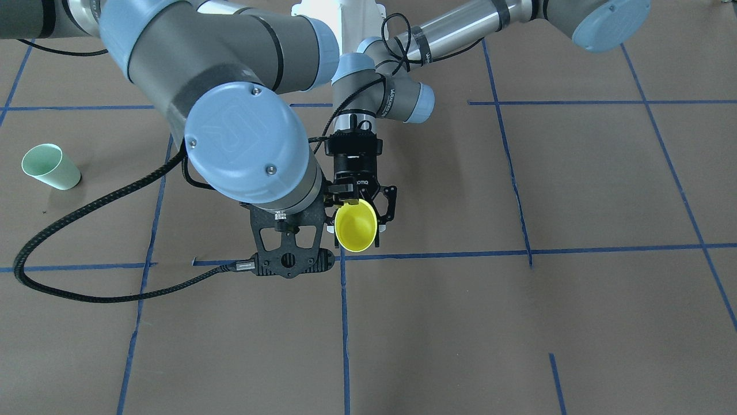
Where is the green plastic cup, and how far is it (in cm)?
(48, 162), 84.2 cm
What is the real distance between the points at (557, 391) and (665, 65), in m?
0.951
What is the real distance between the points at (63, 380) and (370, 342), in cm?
56.1
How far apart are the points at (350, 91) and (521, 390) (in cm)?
62.6
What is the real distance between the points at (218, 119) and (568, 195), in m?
0.868
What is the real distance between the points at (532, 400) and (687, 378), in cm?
31.7
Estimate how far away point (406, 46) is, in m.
0.786
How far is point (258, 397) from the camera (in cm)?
72.2
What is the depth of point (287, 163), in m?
0.261
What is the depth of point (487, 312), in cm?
80.4
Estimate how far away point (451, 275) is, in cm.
82.9
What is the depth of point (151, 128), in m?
0.945
